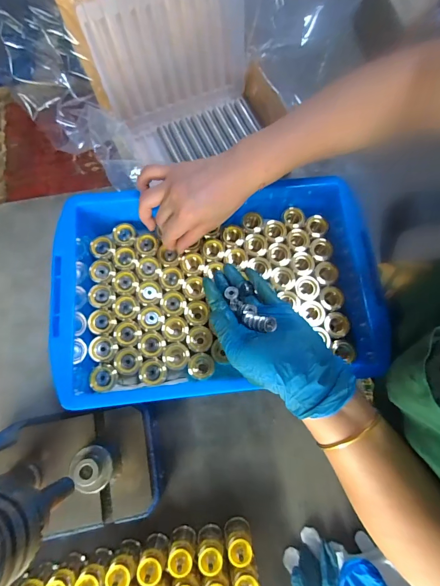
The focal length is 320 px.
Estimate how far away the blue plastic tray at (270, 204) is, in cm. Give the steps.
Edges: (49, 312), (379, 275)
True size ≈ 39.1 cm
Size in the image = √((379 − 49)² + (312 − 275)²) = 332 px
Depth = focal length × true size ÷ size in the image = 320 × 39.1 ÷ 332 = 37.7 cm
